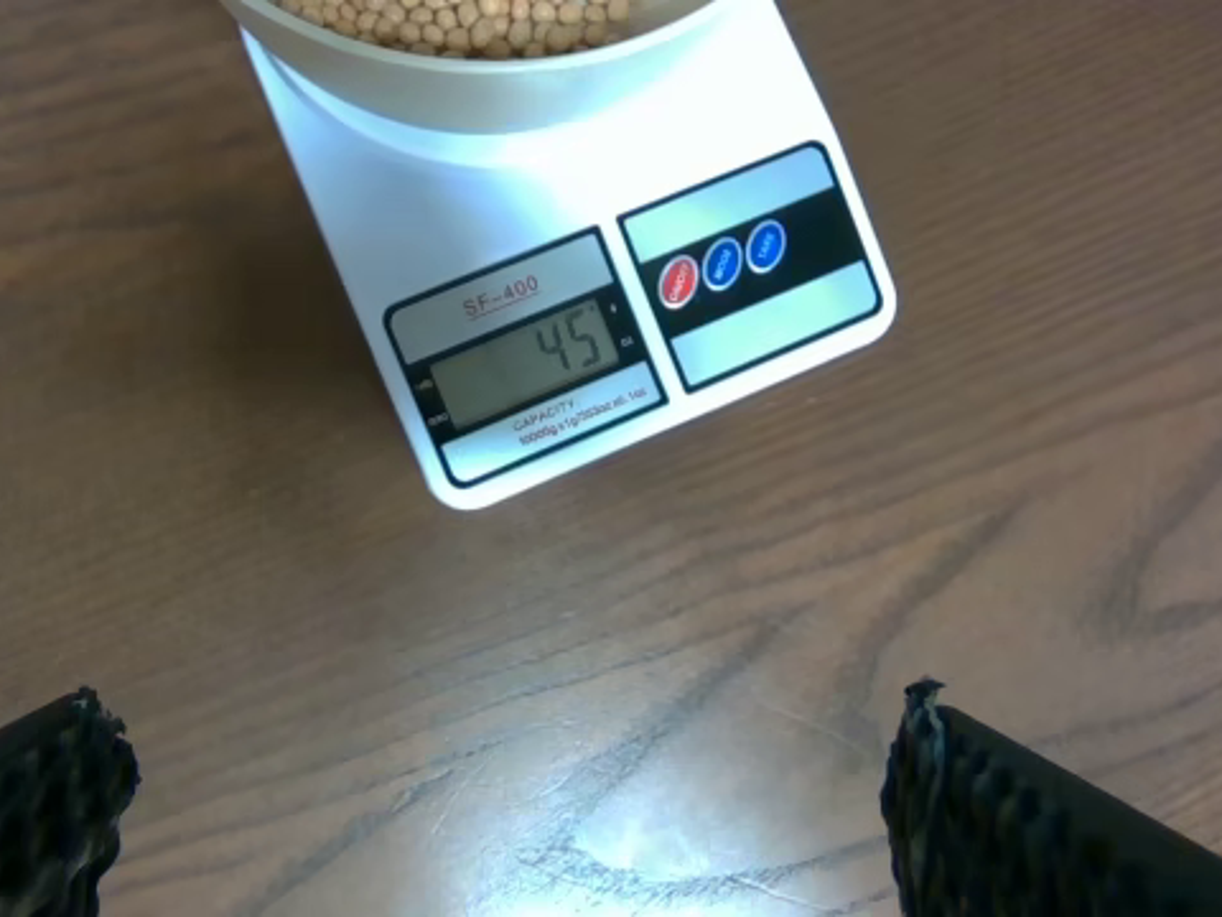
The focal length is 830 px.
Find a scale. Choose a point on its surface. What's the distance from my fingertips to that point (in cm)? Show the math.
Where the fingertips would meet: at (503, 752), depth ≈ 9.5 cm
Scale: at (612, 266), depth ≈ 23.7 cm
Forward = object depth − fingertip depth = 23.7 − 9.5 = 14.2 cm
Right of the fingertips ≈ 3.0 cm
Down from the fingertips ≈ -8.9 cm
Distance = √(forward² + right² + down²) = √(14.2² + 3.0² + (-8.9)²) = 17.0 cm
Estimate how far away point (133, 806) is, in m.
0.23
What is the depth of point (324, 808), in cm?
23.7
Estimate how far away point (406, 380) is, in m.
0.23
